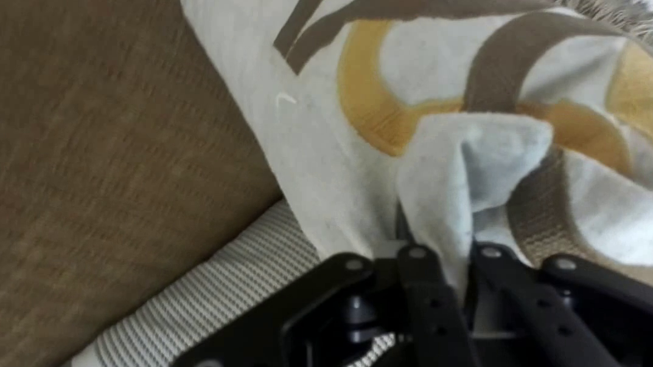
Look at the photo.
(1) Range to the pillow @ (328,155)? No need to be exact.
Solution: approximately 0.19 meters
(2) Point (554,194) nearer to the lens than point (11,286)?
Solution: yes
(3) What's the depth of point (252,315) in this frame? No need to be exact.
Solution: approximately 0.10 meters
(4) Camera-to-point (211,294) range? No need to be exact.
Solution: approximately 0.45 meters
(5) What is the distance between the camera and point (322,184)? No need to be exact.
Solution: approximately 0.19 meters
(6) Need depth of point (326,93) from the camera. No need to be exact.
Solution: approximately 0.19 meters
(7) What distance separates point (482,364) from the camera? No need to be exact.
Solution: approximately 0.09 meters
